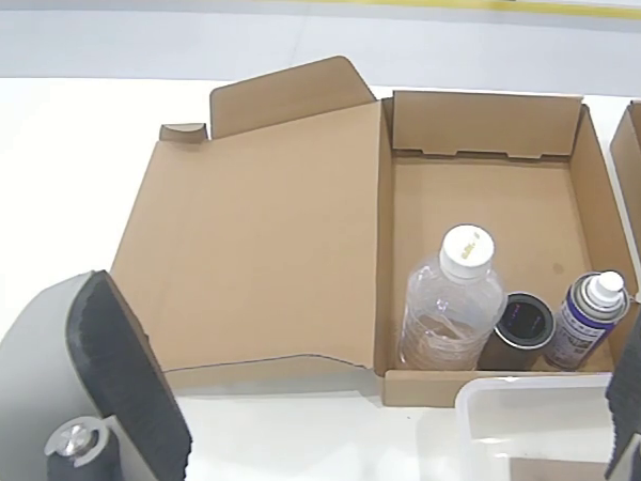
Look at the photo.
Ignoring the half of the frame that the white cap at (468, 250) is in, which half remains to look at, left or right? left
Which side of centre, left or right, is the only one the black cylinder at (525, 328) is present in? right
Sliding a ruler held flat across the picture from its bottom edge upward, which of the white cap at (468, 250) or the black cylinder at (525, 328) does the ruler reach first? the black cylinder
